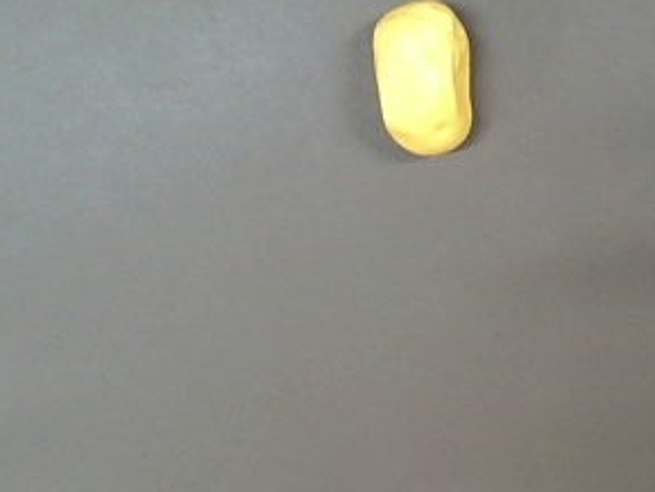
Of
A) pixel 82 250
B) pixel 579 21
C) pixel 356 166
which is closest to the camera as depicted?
pixel 579 21

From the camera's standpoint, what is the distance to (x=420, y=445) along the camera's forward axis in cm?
60.7

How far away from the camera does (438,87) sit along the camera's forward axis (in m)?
0.518

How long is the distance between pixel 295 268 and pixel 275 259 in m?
0.015

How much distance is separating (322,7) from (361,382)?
0.816 ft

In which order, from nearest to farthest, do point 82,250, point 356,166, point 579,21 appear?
point 579,21, point 356,166, point 82,250

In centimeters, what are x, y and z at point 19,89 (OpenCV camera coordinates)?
(-19.9, -10.1, 60.6)

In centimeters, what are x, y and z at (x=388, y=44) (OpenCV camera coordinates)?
(3.7, -11.8, 52.1)

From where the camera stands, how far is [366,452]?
0.614m

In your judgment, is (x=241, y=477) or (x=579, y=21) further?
(x=241, y=477)

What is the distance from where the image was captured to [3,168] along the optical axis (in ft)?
2.029

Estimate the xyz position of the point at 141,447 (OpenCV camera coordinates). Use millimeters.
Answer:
(-131, 144, 640)

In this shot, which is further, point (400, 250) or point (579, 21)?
point (400, 250)

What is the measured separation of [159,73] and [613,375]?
36.1cm

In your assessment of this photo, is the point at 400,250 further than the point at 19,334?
No

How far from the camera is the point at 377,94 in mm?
572

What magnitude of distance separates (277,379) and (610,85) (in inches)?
11.73

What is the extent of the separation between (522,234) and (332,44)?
0.570ft

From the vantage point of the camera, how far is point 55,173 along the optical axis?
614 millimetres

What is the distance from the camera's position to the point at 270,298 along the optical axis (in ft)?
1.988

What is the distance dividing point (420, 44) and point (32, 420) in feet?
1.254

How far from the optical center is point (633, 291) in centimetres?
56.5

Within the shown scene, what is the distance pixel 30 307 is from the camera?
63.4 cm
